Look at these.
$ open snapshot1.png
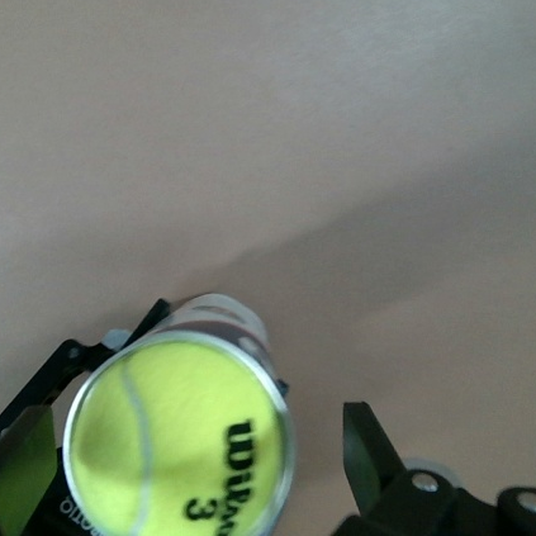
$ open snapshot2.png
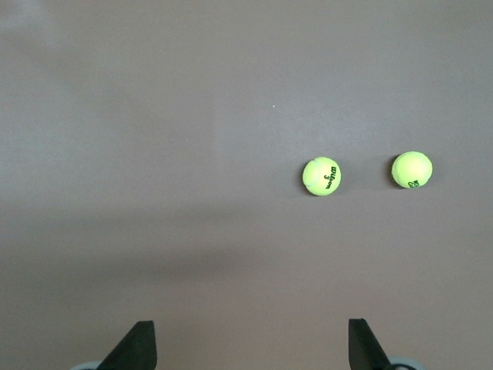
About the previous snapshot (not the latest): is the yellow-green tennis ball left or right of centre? left
